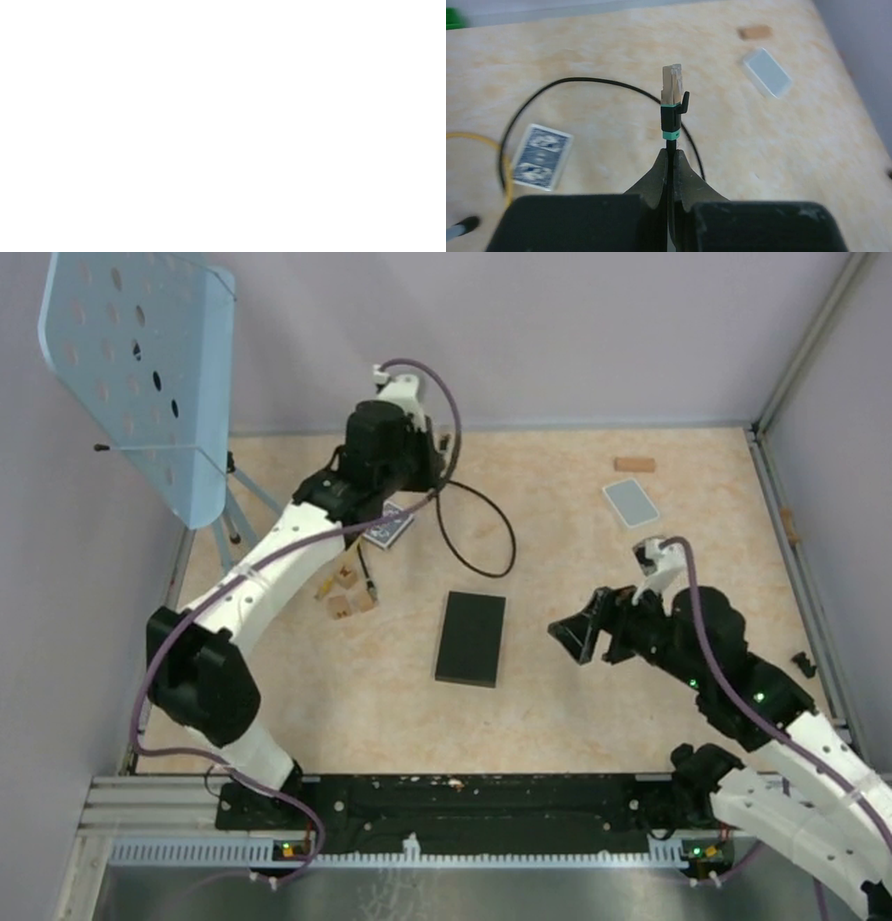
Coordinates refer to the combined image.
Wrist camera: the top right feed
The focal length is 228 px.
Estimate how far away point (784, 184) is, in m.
0.458
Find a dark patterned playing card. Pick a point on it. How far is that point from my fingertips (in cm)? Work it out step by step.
Where the fingertips would meet: at (672, 155), depth ≈ 14.9 cm
Dark patterned playing card: at (541, 155), depth ≈ 33.8 cm
Ahead = object depth − fingertip depth = 33.8 − 14.9 = 18.9 cm
Right of the fingertips ≈ -19.6 cm
Down from the fingertips ≈ 2.5 cm
Straight-line distance = √(ahead² + right² + down²) = √(18.9² + (-19.6)² + 2.5²) = 27.3 cm
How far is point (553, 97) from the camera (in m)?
0.380
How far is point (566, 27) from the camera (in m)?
0.415
